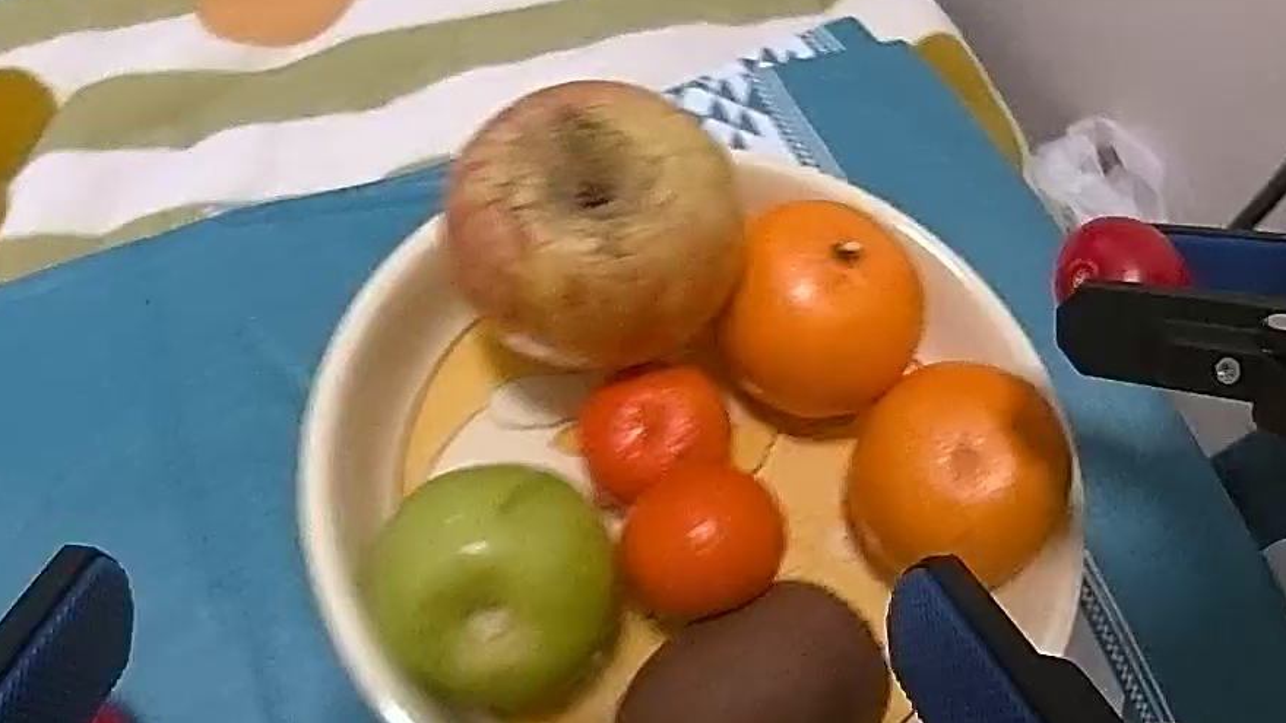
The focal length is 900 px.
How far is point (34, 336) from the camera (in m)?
0.256
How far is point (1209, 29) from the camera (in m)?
0.563
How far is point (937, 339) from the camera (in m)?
0.244
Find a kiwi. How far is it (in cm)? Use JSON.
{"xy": [751, 707], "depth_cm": 16.4}
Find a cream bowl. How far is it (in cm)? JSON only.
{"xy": [361, 371], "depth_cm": 21.9}
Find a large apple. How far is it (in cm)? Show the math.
Position in the image: (595, 225)
Edges: (443, 213), (743, 245)
Size in pixels = √((743 - 443)² + (245 - 213)²) = 302 px
Actual size ≈ 6.9 cm
Distance from the camera = focal length × actual size / size in pixels = 900 × 6.9 / 302 = 20.6 cm
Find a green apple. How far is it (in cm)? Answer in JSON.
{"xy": [496, 586], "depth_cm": 16.8}
